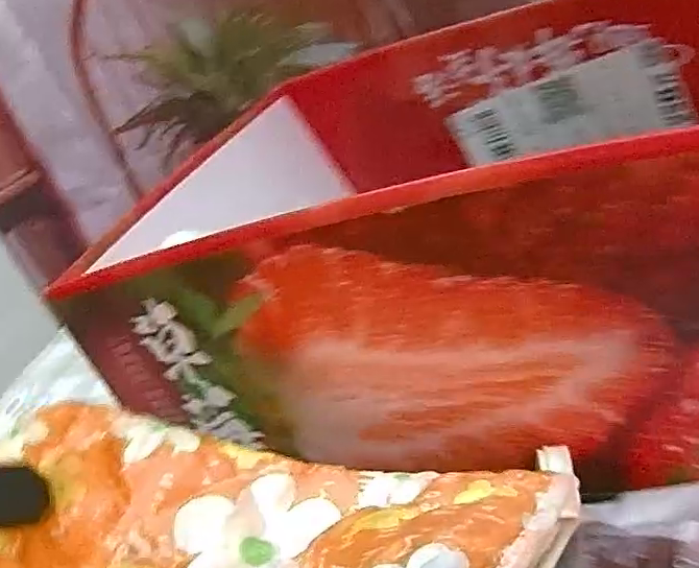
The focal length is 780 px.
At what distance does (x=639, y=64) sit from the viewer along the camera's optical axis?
1.252 feet

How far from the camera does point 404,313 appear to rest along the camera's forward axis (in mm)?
246

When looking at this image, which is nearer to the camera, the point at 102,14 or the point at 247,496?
the point at 247,496

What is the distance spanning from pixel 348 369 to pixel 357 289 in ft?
0.120

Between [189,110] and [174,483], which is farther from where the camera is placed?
[189,110]

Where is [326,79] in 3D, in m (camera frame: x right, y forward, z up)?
(-0.017, 0.470, 0.126)

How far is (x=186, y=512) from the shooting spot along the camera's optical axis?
0.601 feet

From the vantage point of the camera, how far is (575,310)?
219 mm

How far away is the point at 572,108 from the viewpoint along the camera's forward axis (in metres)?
0.411

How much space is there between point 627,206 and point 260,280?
0.125 metres

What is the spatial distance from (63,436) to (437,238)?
128 mm

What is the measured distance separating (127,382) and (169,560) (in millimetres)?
169

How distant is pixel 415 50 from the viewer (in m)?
0.436

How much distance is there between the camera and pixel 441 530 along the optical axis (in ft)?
0.480

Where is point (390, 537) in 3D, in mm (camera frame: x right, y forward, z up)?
(8, 149, -50)

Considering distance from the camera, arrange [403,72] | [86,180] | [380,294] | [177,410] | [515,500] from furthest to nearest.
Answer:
1. [86,180]
2. [403,72]
3. [177,410]
4. [380,294]
5. [515,500]

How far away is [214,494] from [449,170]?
321 millimetres

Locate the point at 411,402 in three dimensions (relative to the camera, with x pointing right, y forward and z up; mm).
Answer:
(21, 268, -41)

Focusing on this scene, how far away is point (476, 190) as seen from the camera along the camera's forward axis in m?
0.210

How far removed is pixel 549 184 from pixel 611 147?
0.064ft

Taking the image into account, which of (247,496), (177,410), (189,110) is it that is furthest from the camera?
(189,110)

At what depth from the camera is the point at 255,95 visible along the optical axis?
2.552 ft

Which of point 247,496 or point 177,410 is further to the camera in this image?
point 177,410
